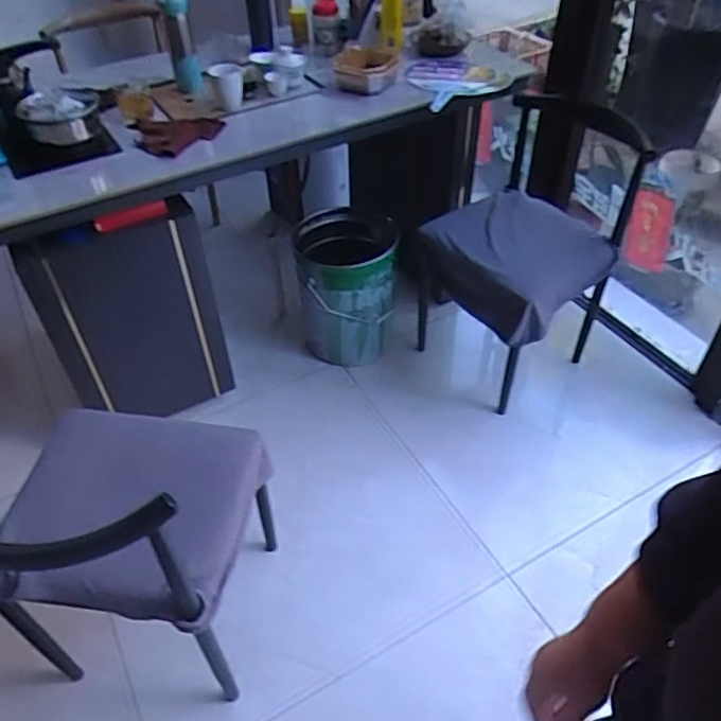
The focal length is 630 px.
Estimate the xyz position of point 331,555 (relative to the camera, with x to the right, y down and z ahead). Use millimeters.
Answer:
(-68, 452, 1458)

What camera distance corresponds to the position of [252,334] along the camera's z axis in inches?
71.85

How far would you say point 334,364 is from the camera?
1.902 m

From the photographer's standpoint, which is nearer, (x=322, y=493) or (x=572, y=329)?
(x=322, y=493)

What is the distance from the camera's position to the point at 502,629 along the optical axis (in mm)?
1337

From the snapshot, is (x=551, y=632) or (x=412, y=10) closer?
(x=551, y=632)

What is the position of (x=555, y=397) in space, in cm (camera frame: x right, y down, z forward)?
(57.4, 10.8, 184.9)

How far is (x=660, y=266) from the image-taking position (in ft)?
5.967

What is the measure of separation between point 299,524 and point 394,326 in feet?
2.213

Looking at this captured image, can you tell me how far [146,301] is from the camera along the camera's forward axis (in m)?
1.542

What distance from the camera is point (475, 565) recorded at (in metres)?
1.433

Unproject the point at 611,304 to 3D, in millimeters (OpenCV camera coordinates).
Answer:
(779, -173, 1947)

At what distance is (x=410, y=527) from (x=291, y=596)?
0.325 meters

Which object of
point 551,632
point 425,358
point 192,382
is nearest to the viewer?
point 551,632

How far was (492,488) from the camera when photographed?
5.275 ft

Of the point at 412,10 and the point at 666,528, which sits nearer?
the point at 666,528

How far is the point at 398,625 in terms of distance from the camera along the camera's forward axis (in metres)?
1.339

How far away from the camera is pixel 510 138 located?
2.228m

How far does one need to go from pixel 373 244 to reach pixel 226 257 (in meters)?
0.445

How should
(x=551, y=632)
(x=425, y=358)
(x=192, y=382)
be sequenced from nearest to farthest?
(x=551, y=632) < (x=192, y=382) < (x=425, y=358)

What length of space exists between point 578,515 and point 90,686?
114.9cm

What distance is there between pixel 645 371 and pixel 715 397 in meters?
0.194

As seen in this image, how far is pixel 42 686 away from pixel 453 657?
841 mm
